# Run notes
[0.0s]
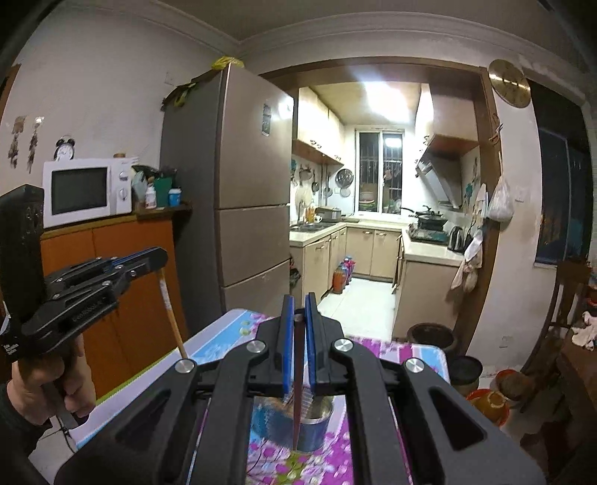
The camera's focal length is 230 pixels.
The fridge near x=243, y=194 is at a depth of 1.0m.
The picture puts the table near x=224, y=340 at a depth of 0.7m.
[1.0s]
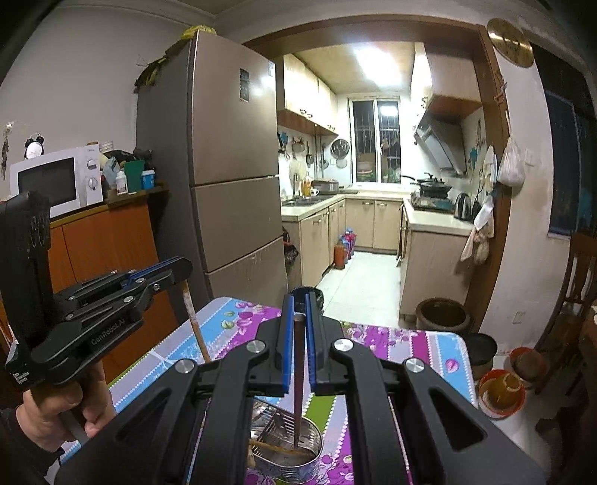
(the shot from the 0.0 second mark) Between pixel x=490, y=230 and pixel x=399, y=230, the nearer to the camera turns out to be pixel x=490, y=230.
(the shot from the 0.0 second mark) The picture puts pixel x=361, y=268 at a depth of 3.2m.
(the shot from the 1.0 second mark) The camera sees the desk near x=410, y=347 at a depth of 0.5m.
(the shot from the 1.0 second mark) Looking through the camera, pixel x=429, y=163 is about 2.6m away.
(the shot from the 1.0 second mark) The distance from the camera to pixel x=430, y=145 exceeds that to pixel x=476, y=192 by 0.7m.
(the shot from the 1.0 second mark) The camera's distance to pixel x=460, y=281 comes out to 1.3m.
